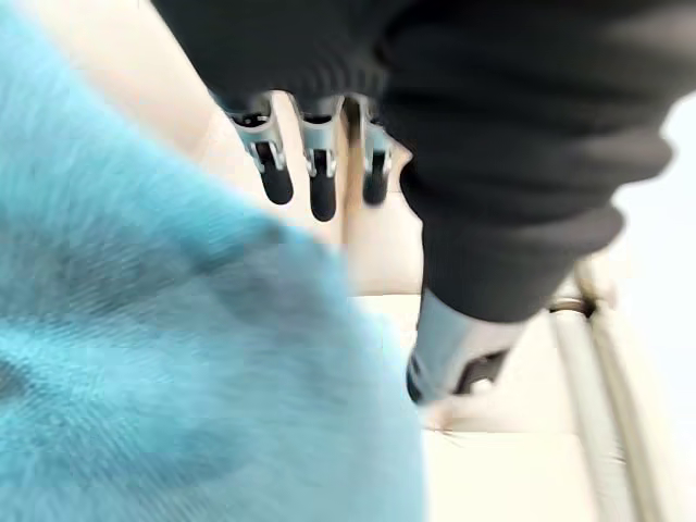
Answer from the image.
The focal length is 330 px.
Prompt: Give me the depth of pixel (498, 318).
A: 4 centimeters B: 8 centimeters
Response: B

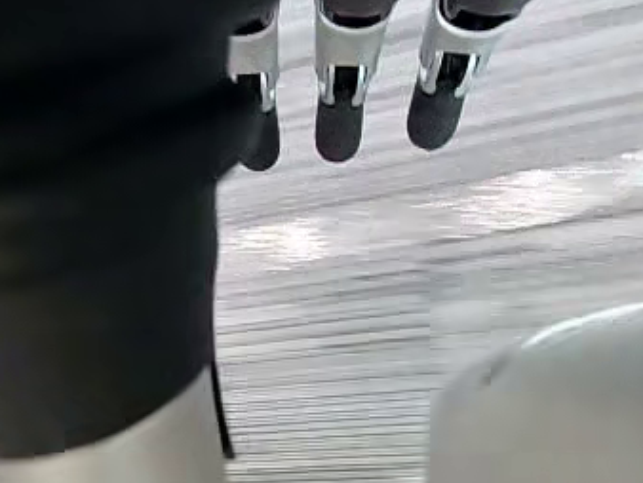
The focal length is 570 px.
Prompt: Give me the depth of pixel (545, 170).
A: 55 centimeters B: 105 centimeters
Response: A

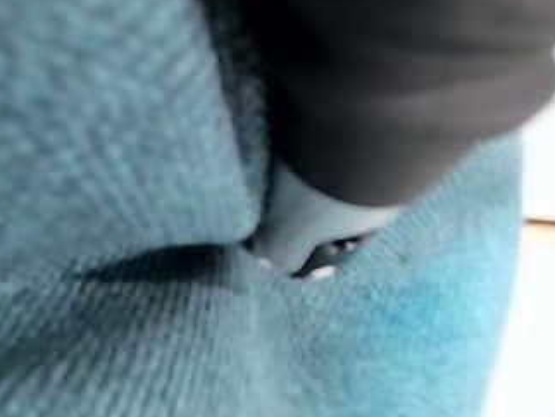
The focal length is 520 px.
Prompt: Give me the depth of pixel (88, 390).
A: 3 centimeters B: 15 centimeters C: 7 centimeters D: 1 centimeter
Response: C

